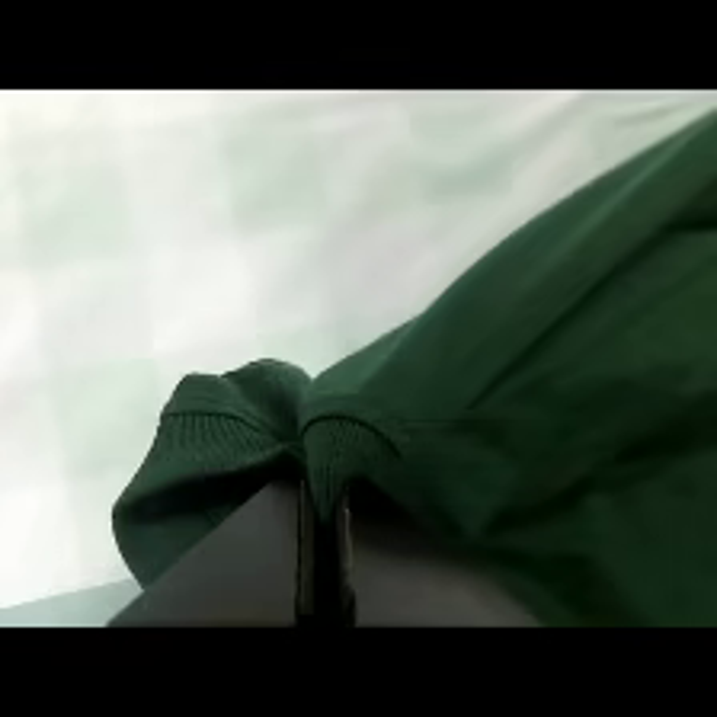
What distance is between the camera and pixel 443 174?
0.313m

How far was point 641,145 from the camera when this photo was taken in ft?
1.081

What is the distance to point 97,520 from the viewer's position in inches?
10.78

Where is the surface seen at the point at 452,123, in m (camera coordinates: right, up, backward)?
(0.049, 0.102, -0.317)

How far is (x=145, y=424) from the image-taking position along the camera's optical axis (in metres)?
0.281

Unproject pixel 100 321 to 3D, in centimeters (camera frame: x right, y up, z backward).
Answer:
(-8.6, 1.8, -28.4)

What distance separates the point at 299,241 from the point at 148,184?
0.202ft

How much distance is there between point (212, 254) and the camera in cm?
29.4

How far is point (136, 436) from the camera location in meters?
0.280

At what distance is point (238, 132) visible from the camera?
0.303 metres

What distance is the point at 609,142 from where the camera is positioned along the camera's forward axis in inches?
12.84

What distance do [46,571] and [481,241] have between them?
206 mm

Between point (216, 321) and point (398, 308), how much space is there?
71mm

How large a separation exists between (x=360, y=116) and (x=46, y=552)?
205 mm

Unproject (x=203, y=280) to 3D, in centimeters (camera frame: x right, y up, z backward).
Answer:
(-5.0, 3.4, -29.2)

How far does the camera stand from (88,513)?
0.274 meters

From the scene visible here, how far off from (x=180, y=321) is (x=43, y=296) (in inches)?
1.99

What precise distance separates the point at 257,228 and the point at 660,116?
0.182 meters
